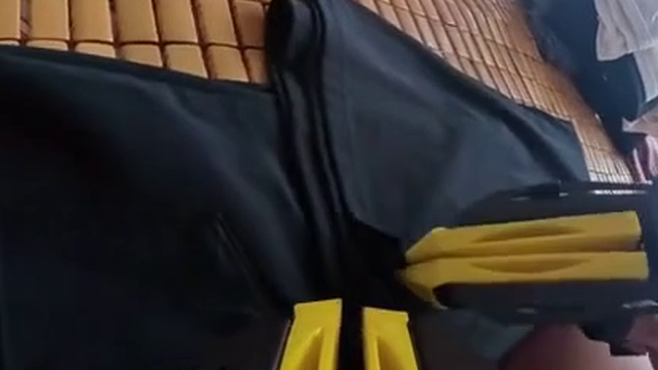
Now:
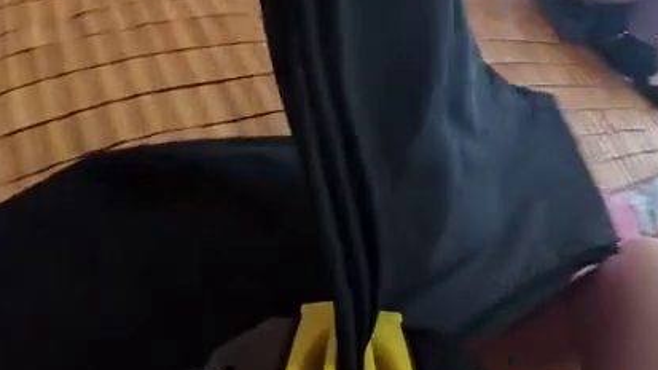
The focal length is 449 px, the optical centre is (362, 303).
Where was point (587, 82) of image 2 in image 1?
[559, 109]
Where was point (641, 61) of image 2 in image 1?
[618, 103]
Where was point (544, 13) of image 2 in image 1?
[530, 26]
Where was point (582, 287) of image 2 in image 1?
[524, 342]
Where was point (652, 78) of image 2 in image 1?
[626, 124]
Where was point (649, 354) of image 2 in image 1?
out of view
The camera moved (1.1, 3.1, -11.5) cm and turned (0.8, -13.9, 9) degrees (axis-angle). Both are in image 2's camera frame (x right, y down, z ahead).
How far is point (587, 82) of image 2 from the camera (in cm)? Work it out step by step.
In image 1: (559, 109)
Lens distortion: too large to triangulate
Depth ~ 60.0 cm
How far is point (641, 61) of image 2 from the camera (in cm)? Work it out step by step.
In image 1: (618, 103)
Lens distortion: too large to triangulate
Depth ~ 63.1 cm
